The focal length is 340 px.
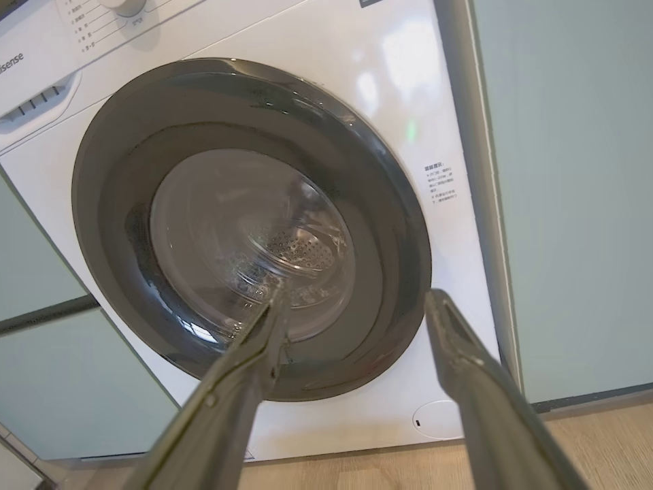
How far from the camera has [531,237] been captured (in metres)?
0.423

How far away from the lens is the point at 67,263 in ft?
1.801

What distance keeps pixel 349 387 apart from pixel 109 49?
1.779 feet

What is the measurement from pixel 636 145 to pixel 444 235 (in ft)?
0.812

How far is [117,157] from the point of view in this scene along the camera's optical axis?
1.412 feet

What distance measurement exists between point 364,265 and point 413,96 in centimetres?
21.3

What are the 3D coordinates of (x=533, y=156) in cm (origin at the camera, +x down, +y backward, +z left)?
(-10.6, -38.0, -24.8)

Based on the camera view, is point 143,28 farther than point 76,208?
No

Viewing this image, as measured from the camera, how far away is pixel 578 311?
45.8 centimetres

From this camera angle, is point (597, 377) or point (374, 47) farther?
point (597, 377)

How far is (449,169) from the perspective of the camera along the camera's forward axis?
15.27 inches

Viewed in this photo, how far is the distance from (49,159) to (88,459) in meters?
0.896

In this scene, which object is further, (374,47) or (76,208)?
(76,208)

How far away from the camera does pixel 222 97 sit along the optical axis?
1.248 feet

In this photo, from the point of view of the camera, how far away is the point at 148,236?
0.496 m

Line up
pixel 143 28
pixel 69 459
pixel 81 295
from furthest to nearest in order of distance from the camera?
pixel 69 459
pixel 81 295
pixel 143 28

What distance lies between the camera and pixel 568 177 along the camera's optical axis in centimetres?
38.3

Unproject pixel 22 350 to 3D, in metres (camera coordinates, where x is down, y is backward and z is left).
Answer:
(0.208, -0.675, 0.597)

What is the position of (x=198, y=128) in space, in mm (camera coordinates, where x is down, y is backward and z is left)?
(-139, -407, 153)

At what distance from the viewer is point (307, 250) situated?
491mm

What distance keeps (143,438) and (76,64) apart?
0.747 m

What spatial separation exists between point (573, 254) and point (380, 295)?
0.882 feet

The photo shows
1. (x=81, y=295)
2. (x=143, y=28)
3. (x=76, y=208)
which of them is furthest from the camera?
(x=81, y=295)
